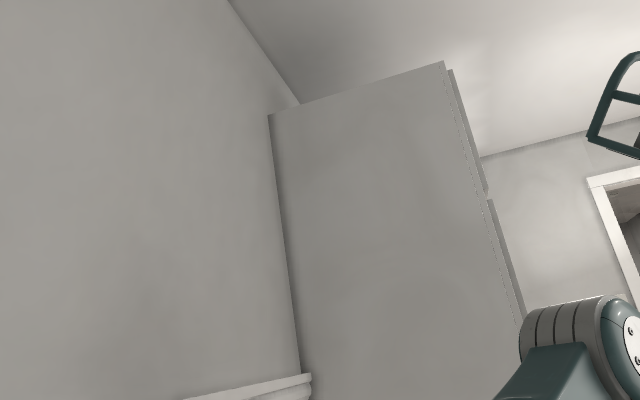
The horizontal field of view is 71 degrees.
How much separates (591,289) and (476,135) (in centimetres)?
112.5

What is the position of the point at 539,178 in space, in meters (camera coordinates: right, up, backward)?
(1.421, 0.139, -2.880)

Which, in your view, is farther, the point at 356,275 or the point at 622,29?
the point at 622,29

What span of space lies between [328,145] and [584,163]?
2.155 m

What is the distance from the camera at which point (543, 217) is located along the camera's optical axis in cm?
280.5

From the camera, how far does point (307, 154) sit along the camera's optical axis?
145.5cm

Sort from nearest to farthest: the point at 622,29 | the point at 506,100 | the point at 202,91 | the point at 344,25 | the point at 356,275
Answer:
the point at 202,91 → the point at 356,275 → the point at 344,25 → the point at 622,29 → the point at 506,100

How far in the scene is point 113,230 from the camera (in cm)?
67.1

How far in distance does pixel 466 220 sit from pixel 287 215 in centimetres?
54.0

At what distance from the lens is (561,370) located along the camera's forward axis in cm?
35.5

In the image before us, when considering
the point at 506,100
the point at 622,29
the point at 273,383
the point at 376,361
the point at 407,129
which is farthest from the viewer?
the point at 506,100

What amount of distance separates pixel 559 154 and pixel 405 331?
223.3 centimetres

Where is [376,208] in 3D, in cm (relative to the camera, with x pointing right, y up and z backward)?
(16.9, -2.5, -133.1)

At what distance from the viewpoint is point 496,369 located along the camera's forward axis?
111.7 centimetres

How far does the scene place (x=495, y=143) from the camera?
2857 millimetres

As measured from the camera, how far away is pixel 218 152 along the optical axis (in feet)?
3.588

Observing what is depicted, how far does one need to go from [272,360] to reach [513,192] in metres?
2.316

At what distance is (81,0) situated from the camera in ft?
2.403

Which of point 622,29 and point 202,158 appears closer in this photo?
point 202,158

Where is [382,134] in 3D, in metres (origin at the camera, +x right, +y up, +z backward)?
(0.196, 0.205, -1.395)

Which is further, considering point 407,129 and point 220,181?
point 407,129

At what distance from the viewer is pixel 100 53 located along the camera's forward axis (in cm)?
74.6

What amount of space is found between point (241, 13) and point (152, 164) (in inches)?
35.15
